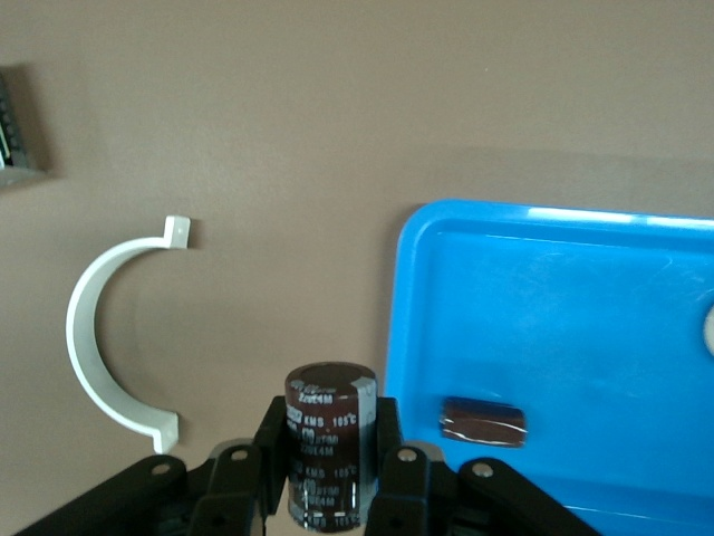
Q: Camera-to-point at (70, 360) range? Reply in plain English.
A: I'd say 0.385 m.
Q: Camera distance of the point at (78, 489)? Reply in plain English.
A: Somewhere near 0.400 m.
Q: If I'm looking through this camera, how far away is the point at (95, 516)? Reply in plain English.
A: I'd estimate 0.092 m.
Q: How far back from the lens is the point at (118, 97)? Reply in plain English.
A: Around 0.353 m.
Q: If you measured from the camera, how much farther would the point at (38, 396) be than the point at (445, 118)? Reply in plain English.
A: 0.064 m.
